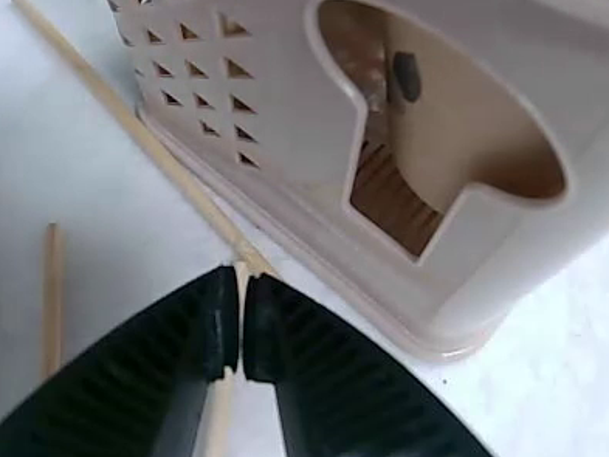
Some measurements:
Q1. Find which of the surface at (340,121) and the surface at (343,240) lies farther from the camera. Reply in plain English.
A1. the surface at (343,240)

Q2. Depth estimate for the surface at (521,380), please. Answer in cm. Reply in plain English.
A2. I'd say 21.2 centimetres.

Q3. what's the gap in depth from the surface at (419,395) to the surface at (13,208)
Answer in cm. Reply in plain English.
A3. 12.8 centimetres, approximately.

